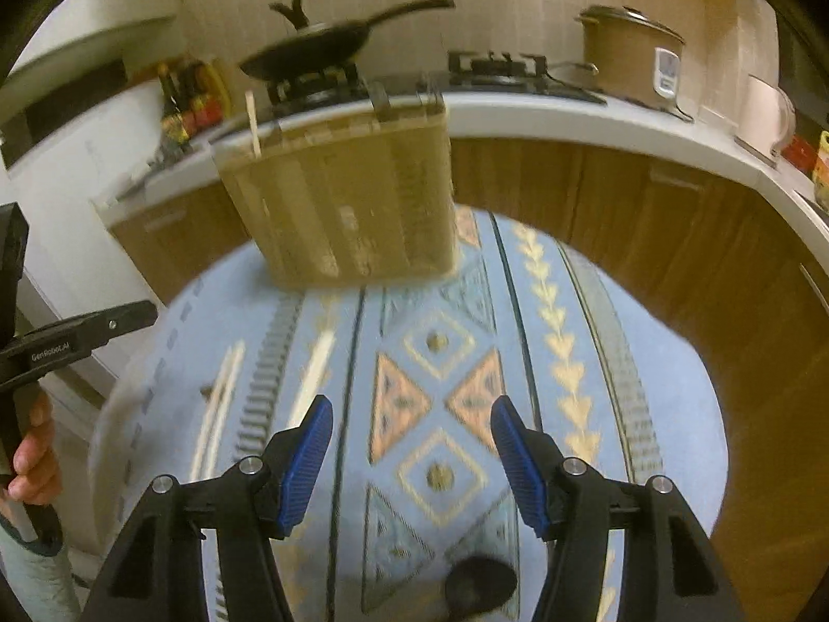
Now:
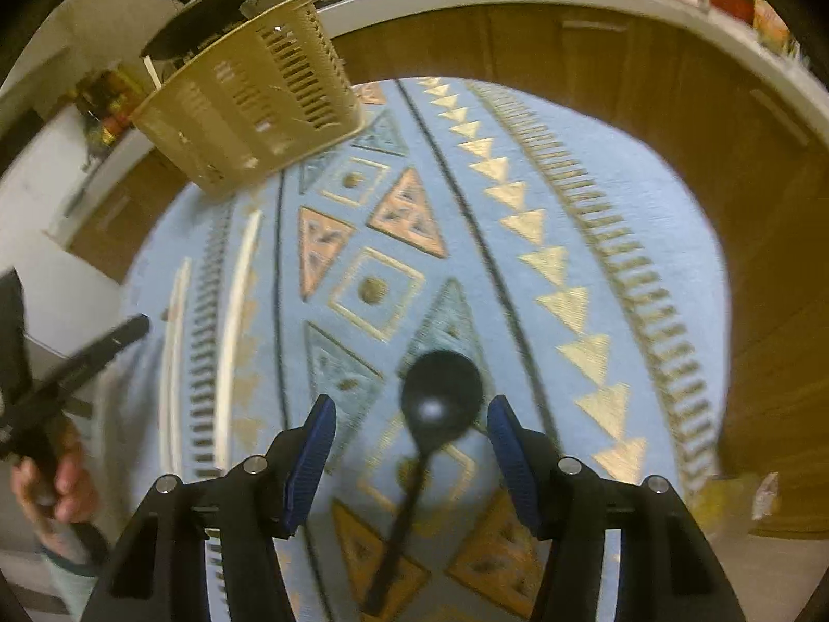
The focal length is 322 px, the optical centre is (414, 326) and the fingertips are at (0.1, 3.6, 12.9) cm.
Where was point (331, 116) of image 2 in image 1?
[428, 253]
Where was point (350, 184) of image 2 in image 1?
[433, 345]
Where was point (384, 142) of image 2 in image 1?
[474, 305]
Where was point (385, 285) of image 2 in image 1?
[451, 476]
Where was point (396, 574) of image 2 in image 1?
out of view
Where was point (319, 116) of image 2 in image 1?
[416, 250]
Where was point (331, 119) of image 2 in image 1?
[428, 257]
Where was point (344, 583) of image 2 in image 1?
out of view
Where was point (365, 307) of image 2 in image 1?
[429, 490]
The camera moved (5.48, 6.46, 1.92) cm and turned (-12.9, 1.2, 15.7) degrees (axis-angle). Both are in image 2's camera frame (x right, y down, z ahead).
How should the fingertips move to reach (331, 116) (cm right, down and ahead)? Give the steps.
In image 1: (428, 253)
Lens distortion: too large to triangulate
Depth ≈ 22.8 cm
Right of the camera ≈ -7.2 cm
Down from the camera ≈ -18.1 cm
From the fingertips = (right, down, depth) − fingertips = (-7.2, -18.1, 22.8) − (0.1, 3.6, 12.9) = (-7.3, -21.7, 9.9) cm
Between the fingers? no
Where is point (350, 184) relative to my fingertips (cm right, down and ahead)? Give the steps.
In image 1: (433, 345)
Lens distortion: too large to triangulate
Depth ≈ 22.5 cm
Right of the camera ≈ -4.9 cm
Down from the camera ≈ -10.8 cm
From the fingertips = (right, down, depth) − fingertips = (-4.9, -10.8, 22.5) − (0.1, 3.6, 12.9) = (-5.0, -14.4, 9.6) cm
Between the fingers? no
